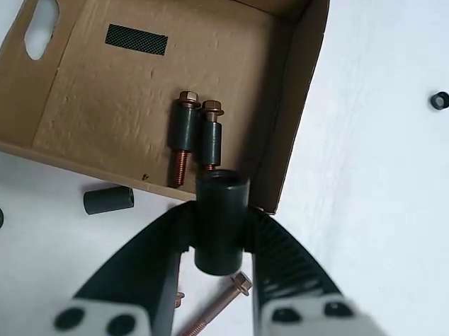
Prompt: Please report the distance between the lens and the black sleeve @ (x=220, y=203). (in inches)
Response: Depth: 4.9 inches.

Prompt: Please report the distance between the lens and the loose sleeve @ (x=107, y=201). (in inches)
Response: Depth: 9.4 inches.

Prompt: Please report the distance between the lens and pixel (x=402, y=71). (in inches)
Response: Depth: 11.4 inches.

